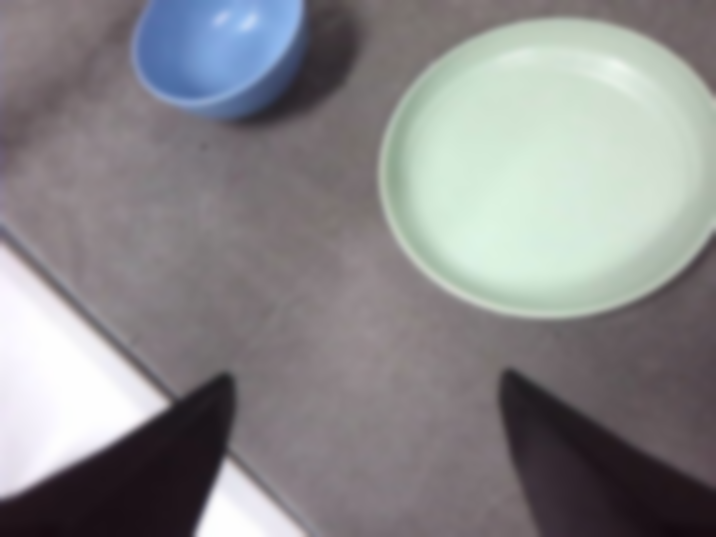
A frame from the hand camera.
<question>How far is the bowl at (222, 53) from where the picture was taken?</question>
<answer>42.5 cm</answer>
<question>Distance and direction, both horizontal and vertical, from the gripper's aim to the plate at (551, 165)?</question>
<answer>11.9 cm right and 1.4 cm up</answer>
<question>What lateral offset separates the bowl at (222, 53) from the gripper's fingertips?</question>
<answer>12.1 cm left</answer>
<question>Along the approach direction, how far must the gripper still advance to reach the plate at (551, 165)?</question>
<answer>22.6 cm</answer>
